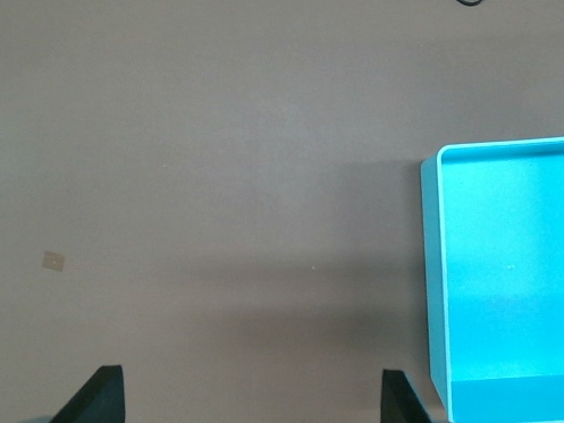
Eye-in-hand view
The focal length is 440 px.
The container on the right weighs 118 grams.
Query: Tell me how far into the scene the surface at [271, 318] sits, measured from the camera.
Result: Around 587mm.
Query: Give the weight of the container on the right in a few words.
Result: 118 grams
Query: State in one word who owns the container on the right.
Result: Unknown
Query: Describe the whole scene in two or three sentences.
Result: A bright blue, open container sits at the right side of a plain grey-brown surface, cut off by the edge of the photo. Two dark gripper fingers poke in at the bottom, and a small brownish square lies on the left. Soft shadows fall across the otherwise mostly bare surface.
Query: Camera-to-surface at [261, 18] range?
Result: Around 568mm.
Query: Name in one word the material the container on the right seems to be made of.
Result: Plastic
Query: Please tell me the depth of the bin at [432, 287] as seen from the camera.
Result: Around 531mm.
